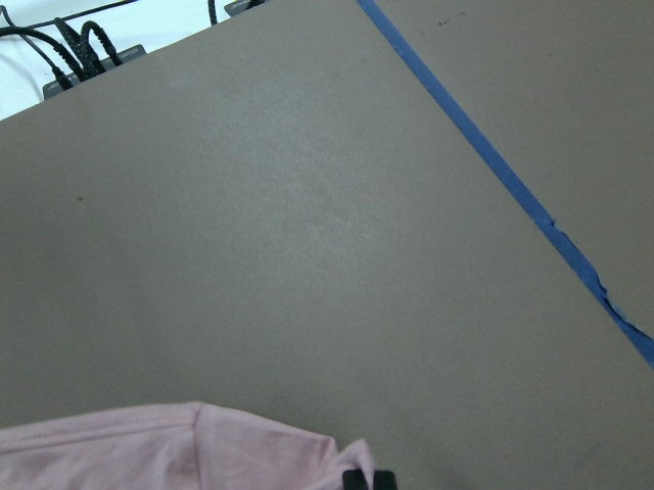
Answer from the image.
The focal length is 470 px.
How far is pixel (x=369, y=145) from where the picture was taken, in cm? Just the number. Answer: 27.7
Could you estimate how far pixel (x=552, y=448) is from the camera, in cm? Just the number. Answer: 21.3
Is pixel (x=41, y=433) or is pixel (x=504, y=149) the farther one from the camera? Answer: pixel (x=504, y=149)
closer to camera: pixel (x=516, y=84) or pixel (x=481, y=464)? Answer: pixel (x=481, y=464)
